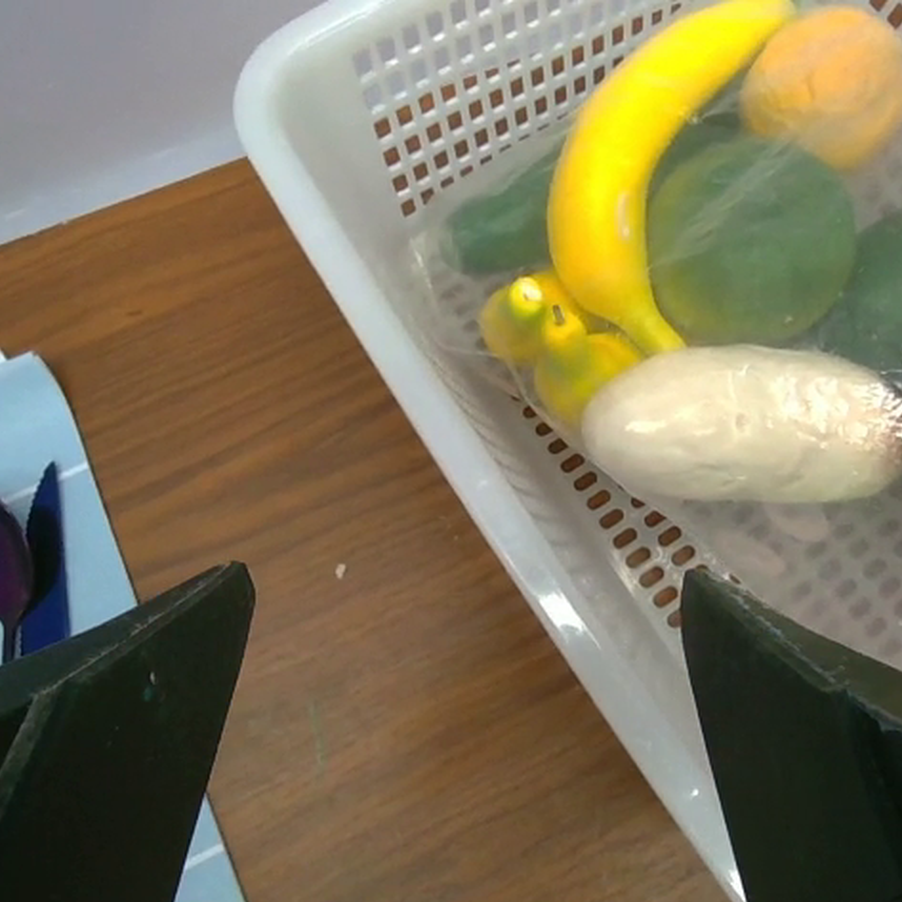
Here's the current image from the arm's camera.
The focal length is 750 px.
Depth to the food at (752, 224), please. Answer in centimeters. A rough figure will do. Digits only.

25

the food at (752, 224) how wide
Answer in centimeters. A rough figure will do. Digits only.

7

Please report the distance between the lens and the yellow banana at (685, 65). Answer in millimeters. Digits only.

263

